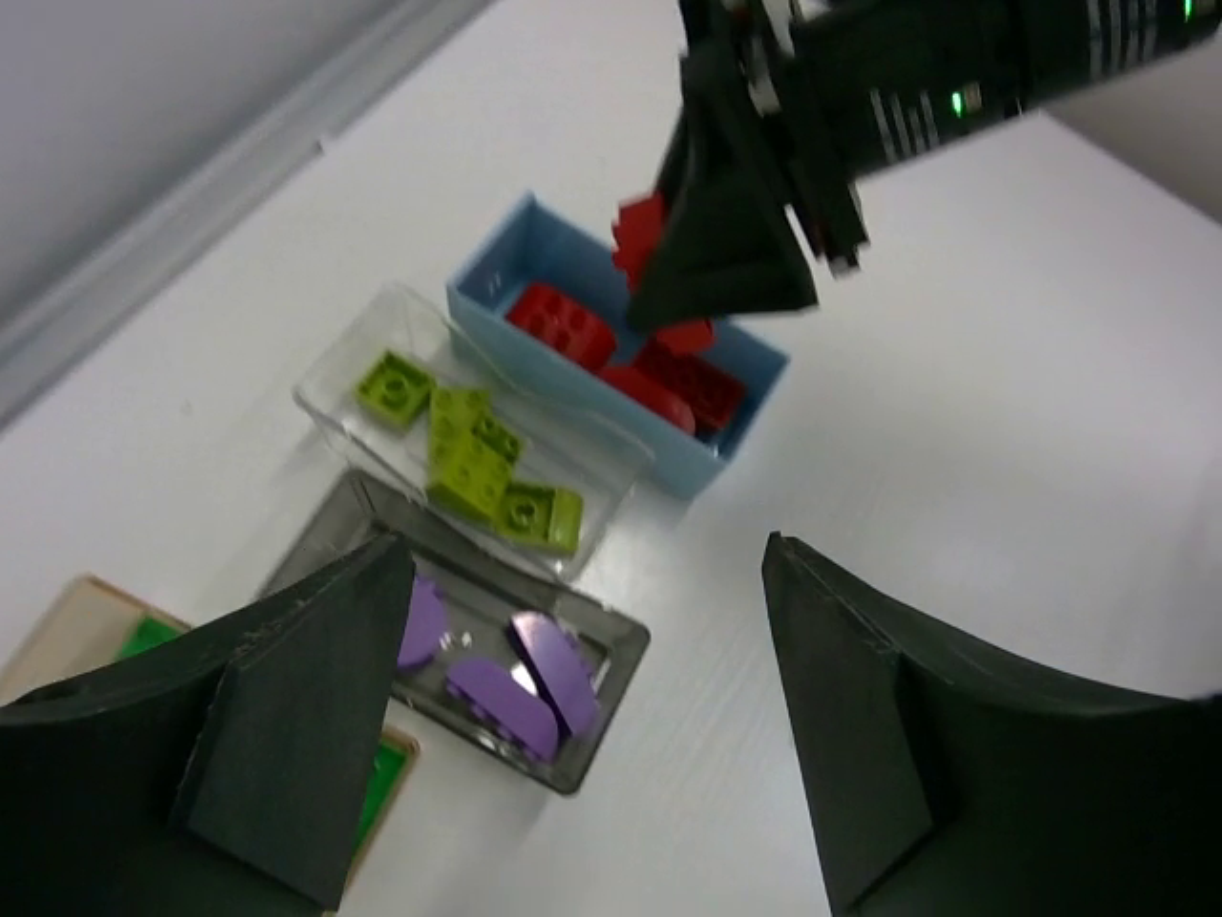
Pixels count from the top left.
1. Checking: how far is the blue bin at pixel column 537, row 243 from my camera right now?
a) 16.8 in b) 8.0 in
a
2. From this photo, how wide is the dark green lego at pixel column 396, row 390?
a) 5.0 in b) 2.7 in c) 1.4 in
c
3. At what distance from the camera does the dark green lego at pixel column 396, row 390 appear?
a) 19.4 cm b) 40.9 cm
b
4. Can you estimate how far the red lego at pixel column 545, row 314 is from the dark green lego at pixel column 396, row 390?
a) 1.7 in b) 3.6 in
b
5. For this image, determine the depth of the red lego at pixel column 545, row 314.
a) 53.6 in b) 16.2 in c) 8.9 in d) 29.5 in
b
